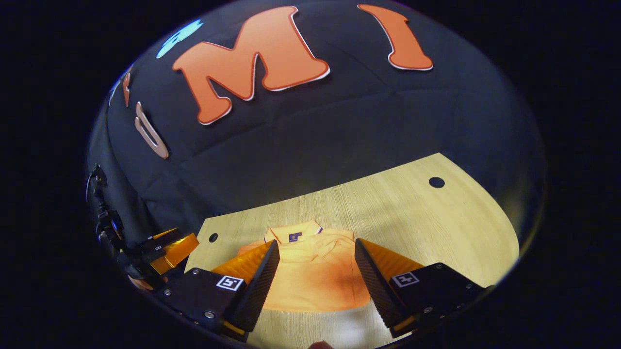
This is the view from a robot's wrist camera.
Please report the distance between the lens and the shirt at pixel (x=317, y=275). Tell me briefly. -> About 25.8 centimetres from the camera.
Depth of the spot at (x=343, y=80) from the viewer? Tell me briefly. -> It's about 27.2 centimetres away.
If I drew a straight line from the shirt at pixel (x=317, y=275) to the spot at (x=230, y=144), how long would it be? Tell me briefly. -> Close to 41.1 centimetres.
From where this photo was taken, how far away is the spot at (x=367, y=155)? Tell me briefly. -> 42.9 centimetres, roughly.
